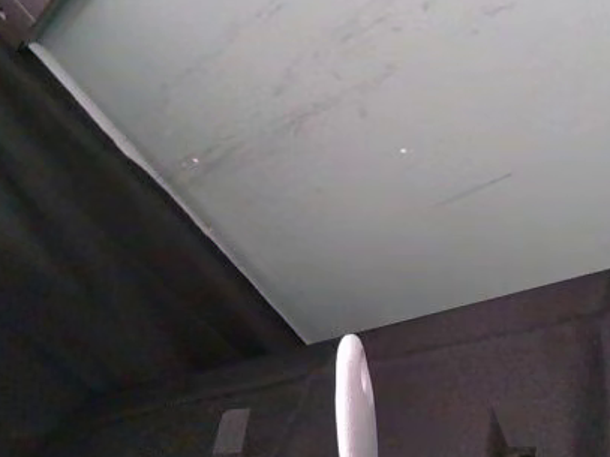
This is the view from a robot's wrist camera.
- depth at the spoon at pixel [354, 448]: 148 mm
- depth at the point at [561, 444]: 316 mm
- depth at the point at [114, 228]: 989 mm
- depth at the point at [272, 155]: 877 mm
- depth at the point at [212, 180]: 968 mm
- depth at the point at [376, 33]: 691 mm
